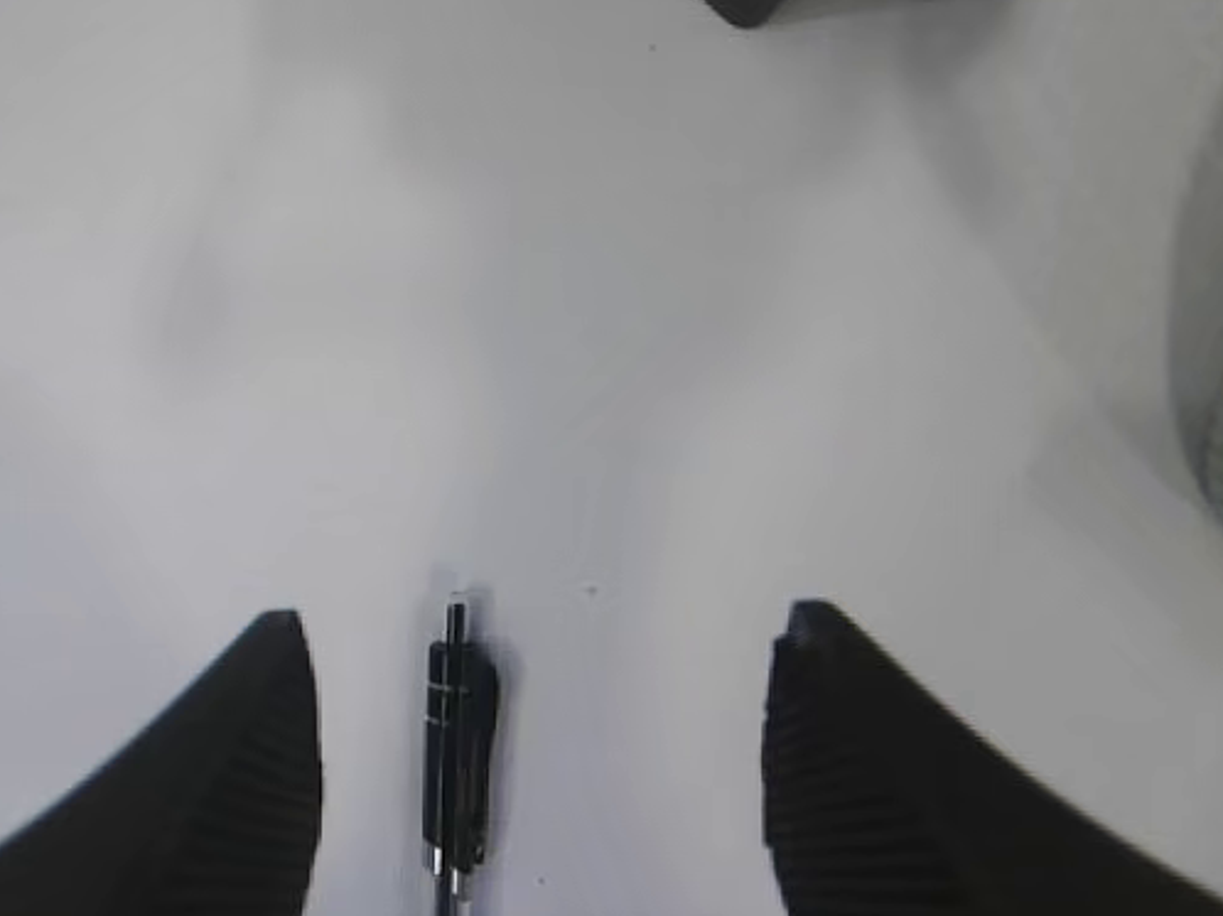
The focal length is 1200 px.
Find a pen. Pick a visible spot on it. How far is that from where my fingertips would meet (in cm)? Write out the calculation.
Where the fingertips would meet: pixel (535, 640), depth ≈ 12.1 cm
Pen: pixel (462, 679), depth ≈ 26.5 cm
Forward = object depth - fingertip depth = 26.5 - 12.1 = 14.4 cm
Right of the fingertips ≈ -1.7 cm
Down from the fingertips ≈ 3.8 cm
Total distance = √(forward² + right² + down²) = √(14.4² + (-1.7)² + 3.8²) = 15.0 cm
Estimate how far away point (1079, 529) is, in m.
0.267
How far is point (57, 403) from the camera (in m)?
0.276
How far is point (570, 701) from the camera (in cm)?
27.3
